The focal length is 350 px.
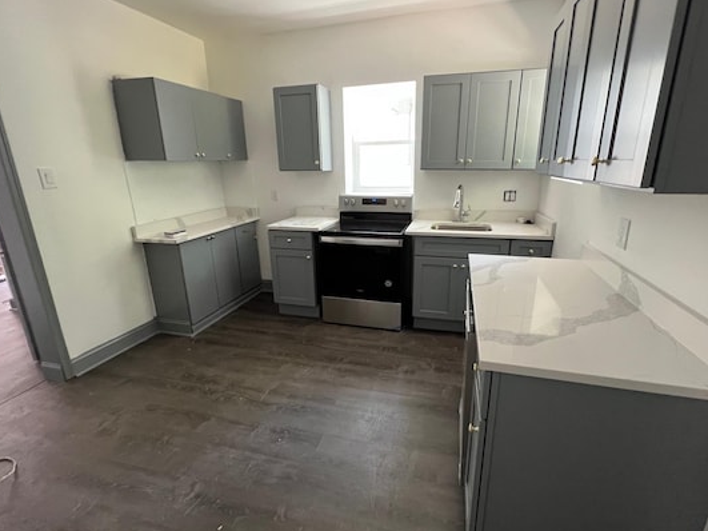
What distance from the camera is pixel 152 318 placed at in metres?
3.23

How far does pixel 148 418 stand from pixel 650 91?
108 inches

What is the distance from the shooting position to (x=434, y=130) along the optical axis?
2.92 m

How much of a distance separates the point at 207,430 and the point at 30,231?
1.72 meters

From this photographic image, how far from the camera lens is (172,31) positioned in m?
3.30

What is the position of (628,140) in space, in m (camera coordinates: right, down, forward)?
(0.76, -0.34, 0.93)

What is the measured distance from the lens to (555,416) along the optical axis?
997 mm

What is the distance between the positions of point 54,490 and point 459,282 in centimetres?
273

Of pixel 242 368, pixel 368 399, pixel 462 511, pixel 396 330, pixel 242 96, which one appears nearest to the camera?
pixel 462 511

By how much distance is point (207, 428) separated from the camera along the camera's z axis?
2.06m

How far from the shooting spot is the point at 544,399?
99cm

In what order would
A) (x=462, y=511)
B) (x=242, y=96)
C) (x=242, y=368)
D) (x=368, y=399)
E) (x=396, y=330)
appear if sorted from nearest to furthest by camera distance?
(x=462, y=511), (x=368, y=399), (x=242, y=368), (x=396, y=330), (x=242, y=96)

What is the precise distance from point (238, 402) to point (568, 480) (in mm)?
1878

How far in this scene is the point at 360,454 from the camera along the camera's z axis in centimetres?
183

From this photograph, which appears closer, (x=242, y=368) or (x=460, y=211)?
(x=242, y=368)

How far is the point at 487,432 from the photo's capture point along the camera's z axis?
1.06m

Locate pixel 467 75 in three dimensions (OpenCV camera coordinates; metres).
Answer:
(0.91, -1.52, 2.73)

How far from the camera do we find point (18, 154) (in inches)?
88.1

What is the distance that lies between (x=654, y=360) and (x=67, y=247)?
3.30 m

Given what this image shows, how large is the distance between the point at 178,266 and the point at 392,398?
6.87 feet

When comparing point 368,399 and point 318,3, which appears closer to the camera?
point 368,399

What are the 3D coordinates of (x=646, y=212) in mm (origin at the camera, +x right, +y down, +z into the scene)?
(1178, -212, 1353)

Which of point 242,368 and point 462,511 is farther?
point 242,368
